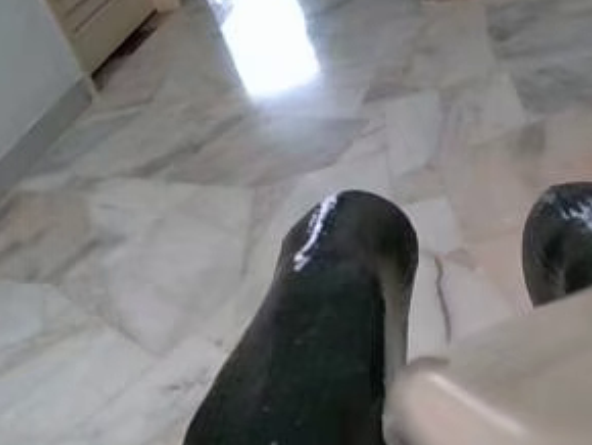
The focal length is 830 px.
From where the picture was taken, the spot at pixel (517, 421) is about 0.088 metres away.
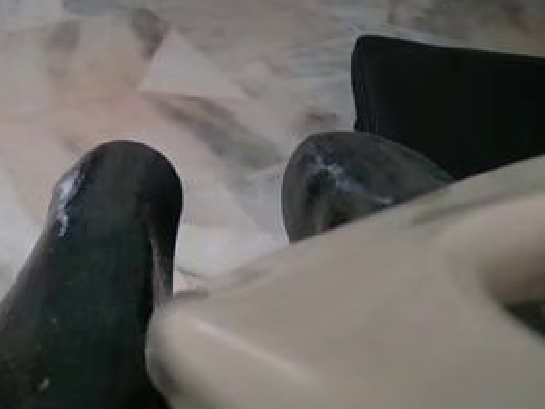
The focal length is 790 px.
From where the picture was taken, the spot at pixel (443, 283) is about 0.094 metres away.
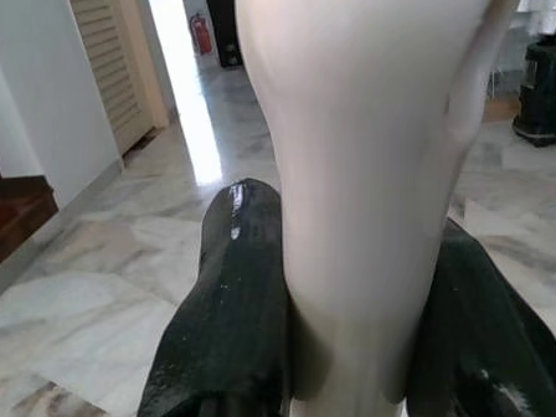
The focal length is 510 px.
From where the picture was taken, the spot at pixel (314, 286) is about 0.063 metres away.
